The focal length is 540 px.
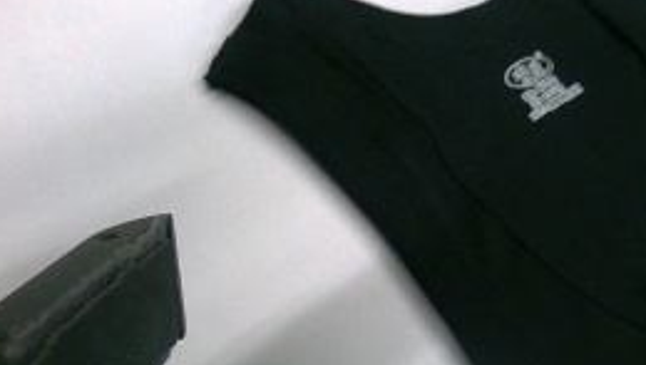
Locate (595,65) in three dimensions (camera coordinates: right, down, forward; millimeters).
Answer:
(107, -46, 202)

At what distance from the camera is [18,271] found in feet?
0.443

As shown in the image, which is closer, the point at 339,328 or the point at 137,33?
the point at 339,328

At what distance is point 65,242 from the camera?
0.140m

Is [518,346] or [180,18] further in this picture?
[180,18]

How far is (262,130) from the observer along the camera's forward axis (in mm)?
163

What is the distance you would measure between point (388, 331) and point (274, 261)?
0.118ft

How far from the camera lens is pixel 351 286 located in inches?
5.78

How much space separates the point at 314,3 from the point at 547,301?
0.402 ft

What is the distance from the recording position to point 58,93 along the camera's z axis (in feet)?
0.516

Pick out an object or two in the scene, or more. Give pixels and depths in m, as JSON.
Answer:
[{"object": "small white label", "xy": [540, 85], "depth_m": 0.191}]

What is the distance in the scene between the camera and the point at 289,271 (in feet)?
0.479

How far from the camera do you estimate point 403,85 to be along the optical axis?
0.177 m

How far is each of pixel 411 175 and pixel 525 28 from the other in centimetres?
8.7

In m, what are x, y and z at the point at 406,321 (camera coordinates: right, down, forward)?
(0.023, 0.038, 0.145)

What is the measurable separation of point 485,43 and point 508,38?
1.1 centimetres

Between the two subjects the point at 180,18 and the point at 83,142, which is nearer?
the point at 83,142

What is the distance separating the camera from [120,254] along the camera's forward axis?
79mm
